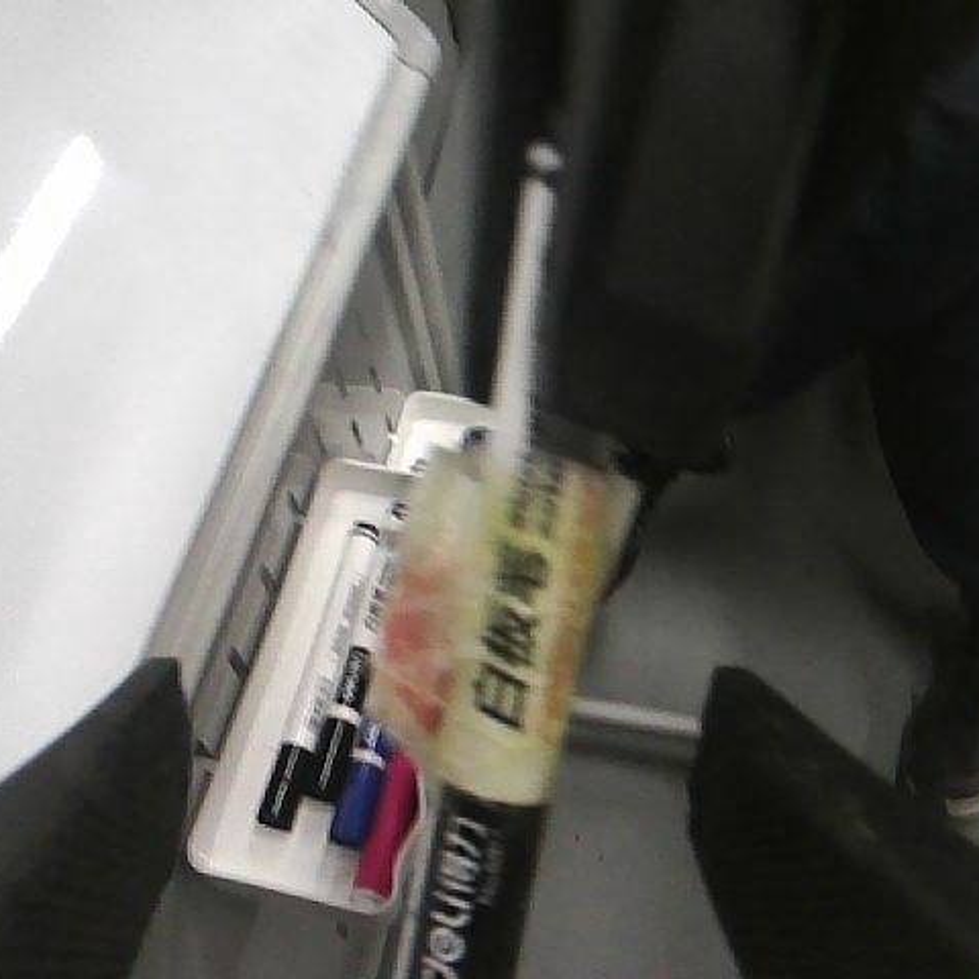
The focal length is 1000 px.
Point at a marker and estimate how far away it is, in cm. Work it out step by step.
Location: (294, 763)
Edges: (275, 828), (369, 524)
Span in pixels = √((369 - 275)² + (828 - 524)²) = 318 px
Actual span ≈ 14.5 cm
Distance = focal length · actual span / span in pixels = 1000 · 14.5 / 318 = 45.6 cm
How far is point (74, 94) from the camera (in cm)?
30.2
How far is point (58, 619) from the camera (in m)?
0.262
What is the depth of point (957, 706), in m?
1.210
